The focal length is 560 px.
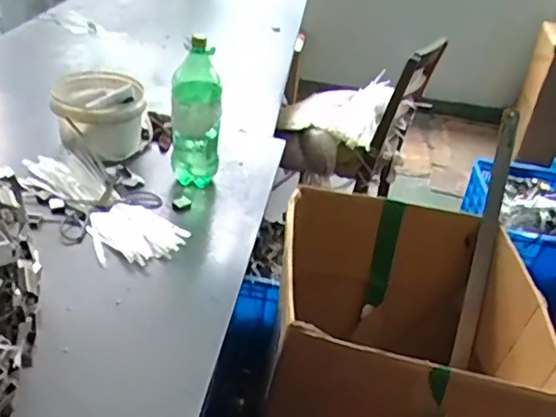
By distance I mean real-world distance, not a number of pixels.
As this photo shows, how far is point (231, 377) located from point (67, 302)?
0.57 m

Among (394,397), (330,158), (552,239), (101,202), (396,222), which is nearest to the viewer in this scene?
(394,397)

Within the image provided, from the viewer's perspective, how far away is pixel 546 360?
3.815 ft

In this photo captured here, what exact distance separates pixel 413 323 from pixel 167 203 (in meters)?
0.69

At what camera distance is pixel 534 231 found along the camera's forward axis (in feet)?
7.91

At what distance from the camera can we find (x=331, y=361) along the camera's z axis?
90.3 centimetres

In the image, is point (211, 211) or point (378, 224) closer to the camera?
point (211, 211)

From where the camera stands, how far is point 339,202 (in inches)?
50.68

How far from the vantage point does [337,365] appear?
2.964 feet

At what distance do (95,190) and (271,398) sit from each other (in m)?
0.57

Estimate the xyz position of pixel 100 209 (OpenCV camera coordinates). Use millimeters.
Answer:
(-360, 2, 1147)

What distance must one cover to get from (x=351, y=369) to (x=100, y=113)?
79.0 cm

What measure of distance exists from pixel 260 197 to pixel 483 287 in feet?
1.99

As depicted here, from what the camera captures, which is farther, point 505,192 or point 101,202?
point 505,192

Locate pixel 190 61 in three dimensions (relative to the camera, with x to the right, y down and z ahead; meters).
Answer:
(-0.185, -0.310, 1.195)

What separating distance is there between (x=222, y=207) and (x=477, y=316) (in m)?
0.71

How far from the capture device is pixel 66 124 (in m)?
1.28

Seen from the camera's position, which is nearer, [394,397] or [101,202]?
[394,397]

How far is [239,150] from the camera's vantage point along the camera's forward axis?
5.296 ft

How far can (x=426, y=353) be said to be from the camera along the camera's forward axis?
144.5 cm

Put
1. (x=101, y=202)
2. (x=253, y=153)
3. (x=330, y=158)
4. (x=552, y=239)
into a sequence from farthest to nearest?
1. (x=552, y=239)
2. (x=330, y=158)
3. (x=253, y=153)
4. (x=101, y=202)

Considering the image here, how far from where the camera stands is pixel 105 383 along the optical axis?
81.6 cm

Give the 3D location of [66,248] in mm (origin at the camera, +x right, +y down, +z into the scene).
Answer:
(-392, 74, 1046)
